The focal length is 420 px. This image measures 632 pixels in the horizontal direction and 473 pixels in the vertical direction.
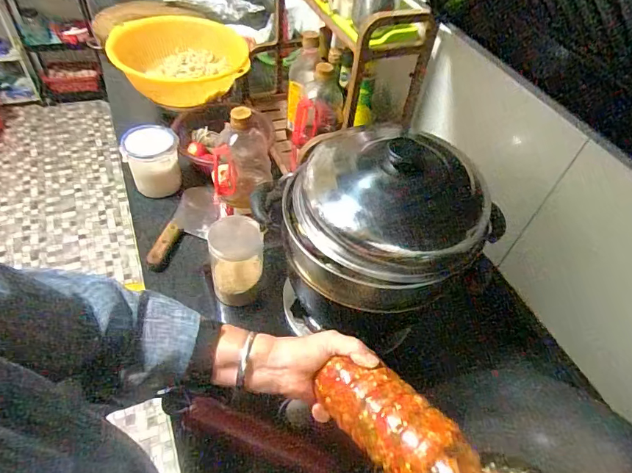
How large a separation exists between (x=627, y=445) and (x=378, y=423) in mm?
310

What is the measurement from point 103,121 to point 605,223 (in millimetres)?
2301

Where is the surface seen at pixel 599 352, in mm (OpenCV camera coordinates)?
(437, 180, 646)

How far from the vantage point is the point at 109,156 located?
2.060m

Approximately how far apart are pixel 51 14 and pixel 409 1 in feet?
6.627

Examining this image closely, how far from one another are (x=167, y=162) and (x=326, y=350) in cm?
52.8

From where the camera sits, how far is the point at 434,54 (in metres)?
0.776

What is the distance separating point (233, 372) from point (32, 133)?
7.274 ft

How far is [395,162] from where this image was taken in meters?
0.505

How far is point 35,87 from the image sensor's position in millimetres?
2188

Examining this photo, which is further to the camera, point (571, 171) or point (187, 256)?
point (187, 256)

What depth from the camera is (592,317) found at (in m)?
0.652

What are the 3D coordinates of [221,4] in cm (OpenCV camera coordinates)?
(-31.1, -76.6, 137.8)

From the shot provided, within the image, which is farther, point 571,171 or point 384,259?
point 571,171

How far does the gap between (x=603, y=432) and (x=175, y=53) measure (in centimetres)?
114.7

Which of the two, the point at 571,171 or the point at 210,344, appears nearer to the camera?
the point at 210,344

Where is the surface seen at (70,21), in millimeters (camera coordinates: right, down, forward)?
(-1176, -1029, 2002)

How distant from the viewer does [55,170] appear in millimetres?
1949

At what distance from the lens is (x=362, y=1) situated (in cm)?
70.9

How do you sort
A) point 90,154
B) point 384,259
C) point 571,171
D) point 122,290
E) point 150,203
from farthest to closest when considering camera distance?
point 90,154, point 150,203, point 571,171, point 384,259, point 122,290

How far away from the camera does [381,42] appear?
0.716m

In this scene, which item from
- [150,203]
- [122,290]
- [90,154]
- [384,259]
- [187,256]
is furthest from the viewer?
[90,154]

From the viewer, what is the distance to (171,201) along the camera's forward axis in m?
0.865
